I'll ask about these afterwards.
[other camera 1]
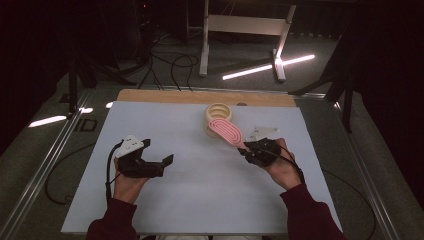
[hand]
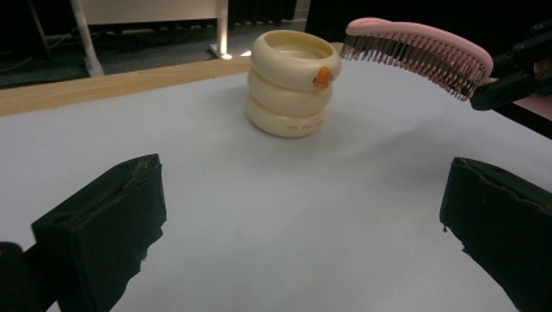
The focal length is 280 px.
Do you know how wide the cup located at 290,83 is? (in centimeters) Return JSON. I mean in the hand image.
{"result_cm": 9.8}
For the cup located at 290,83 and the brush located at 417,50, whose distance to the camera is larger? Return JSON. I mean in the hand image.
{"result": "cup"}
